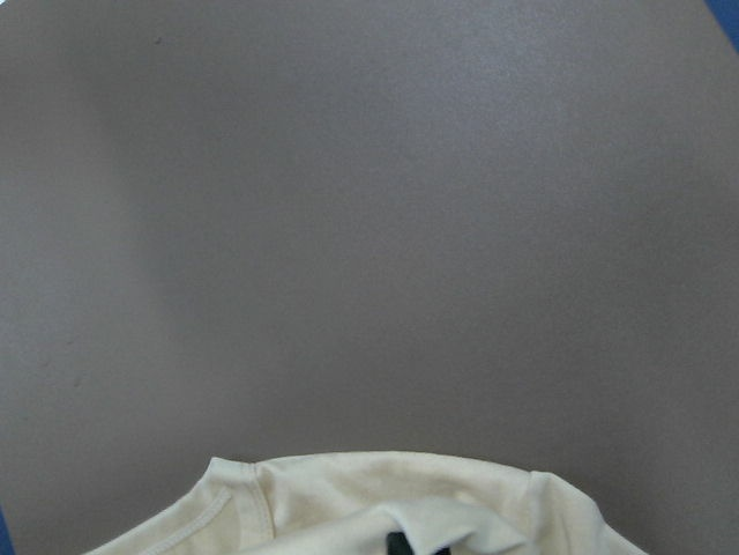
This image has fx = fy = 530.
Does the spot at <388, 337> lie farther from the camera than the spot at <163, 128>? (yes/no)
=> No.
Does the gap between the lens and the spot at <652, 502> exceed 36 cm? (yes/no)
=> No.
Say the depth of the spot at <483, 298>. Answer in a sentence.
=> The spot at <483, 298> sits about 21.6 cm away.
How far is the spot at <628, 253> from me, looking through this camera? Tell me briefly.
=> Close to 20.3 cm.
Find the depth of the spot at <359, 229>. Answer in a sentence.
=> I'd say 23.1 cm.
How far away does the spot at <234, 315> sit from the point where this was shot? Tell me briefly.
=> Around 24.6 cm.
